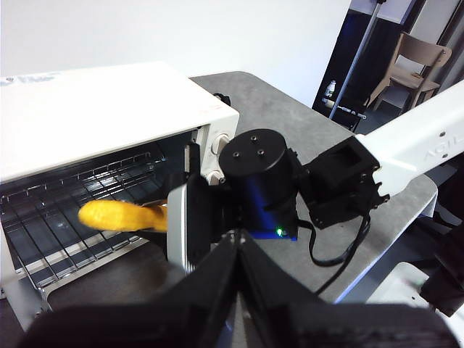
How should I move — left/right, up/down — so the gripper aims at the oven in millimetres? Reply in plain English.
Needs 201 mm to the left and 14 mm up to point at the oven.
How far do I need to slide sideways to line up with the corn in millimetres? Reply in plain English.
Probably 109 mm to the left.
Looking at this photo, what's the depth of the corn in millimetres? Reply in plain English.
Somewhere near 292 mm.
